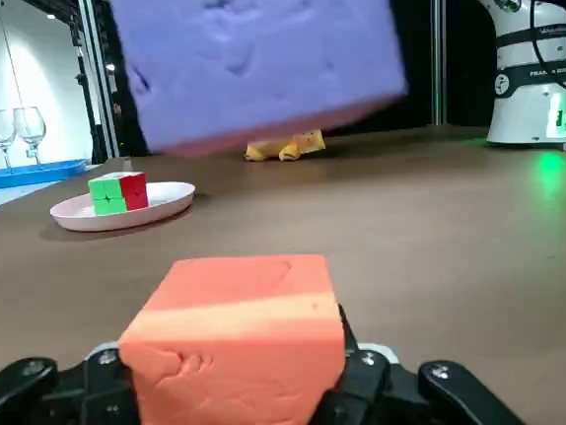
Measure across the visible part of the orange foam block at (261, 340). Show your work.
True size ≈ 5.9 cm
Endpoints: (119, 346), (343, 338)
Size in the image = √((343 - 119)² + (346 - 338)²) = 224 px
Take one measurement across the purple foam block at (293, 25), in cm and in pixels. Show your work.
True size ≈ 6.5 cm
Endpoints: (125, 58), (388, 7)
Size in the image = √((388 - 125)² + (58 - 7)²) = 268 px
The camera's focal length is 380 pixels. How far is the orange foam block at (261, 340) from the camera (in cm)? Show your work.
Distance = focal length · true size / size in the image = 380 · 5.9 / 224 = 10.0 cm
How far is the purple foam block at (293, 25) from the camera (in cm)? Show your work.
Distance = focal length · true size / size in the image = 380 · 6.5 / 268 = 9.2 cm
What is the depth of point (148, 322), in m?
0.11
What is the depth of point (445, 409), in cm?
8.7
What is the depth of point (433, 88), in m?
1.35
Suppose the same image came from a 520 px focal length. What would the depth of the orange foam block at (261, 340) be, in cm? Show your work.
Distance = focal length · true size / size in the image = 520 · 5.9 / 224 = 13.7 cm
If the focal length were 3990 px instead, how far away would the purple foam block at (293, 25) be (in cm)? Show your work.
Distance = focal length · true size / size in the image = 3990 · 6.5 / 268 = 96.8 cm
